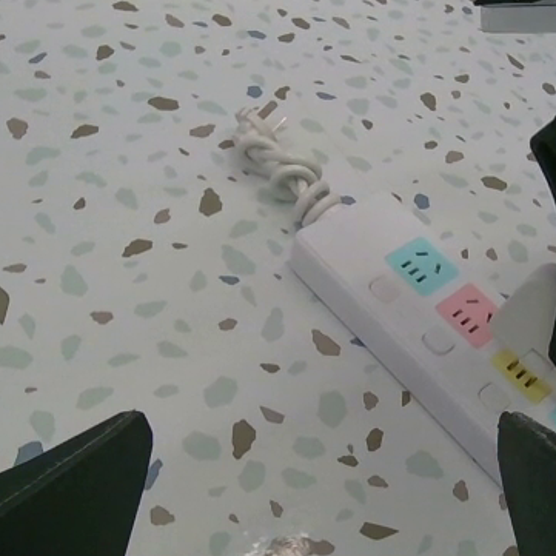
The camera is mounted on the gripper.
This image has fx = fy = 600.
If you had to move the white corded plug at 294,180 by hand to line it up with the gripper, which sideways direction in the image would you move it?
right
Hey, if I nudge the gripper 30 cm forward, are the fingertips going to end up past the power strip at 411,301? (yes/no)
yes
Right or left? Which way must the power strip at 411,301 be moved for it to appear horizontally centred in the photo?
left
To bring the white corded plug at 294,180 over to the power strip at 411,301, does the robot need to move it down or up in the image?
down
Is it true that advancing the gripper 30 cm would make its fingertips overshoot the white corded plug at 294,180? (yes/no)
yes
